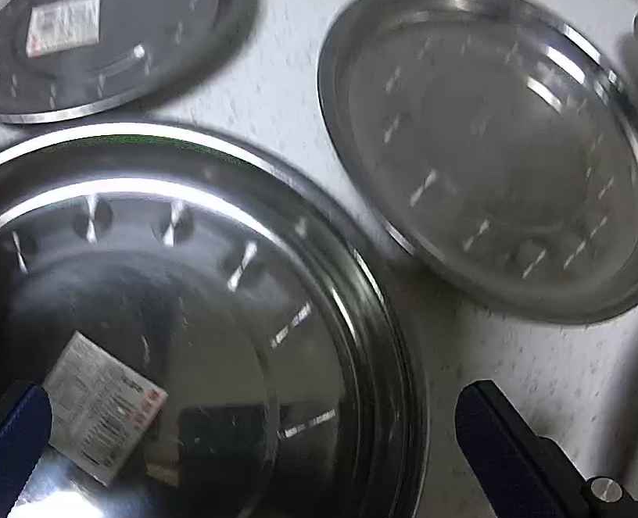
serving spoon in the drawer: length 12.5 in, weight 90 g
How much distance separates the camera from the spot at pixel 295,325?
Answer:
About 16.2cm.
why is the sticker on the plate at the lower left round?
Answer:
it isn't round, that sticker is rectangular.
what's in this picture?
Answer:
three shiny round metal plates sit on a light speckled surface, with dark gripper fingers showing at the bottom edge.
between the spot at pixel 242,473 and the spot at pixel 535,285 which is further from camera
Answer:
The spot at pixel 535,285.
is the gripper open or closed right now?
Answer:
it's open, with its fingers spread apart.
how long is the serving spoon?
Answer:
12.5 in
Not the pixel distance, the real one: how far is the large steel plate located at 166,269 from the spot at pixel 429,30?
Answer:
About 18.0cm.
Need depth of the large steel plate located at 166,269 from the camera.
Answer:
About 16.5cm.
